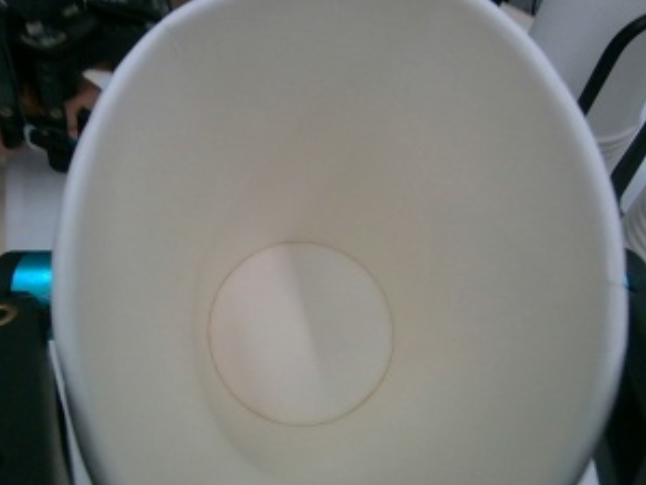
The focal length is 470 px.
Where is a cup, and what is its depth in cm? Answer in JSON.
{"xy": [330, 255], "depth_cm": 13.4}
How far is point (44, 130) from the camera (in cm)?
24.0
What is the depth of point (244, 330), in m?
0.126
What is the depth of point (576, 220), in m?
0.072
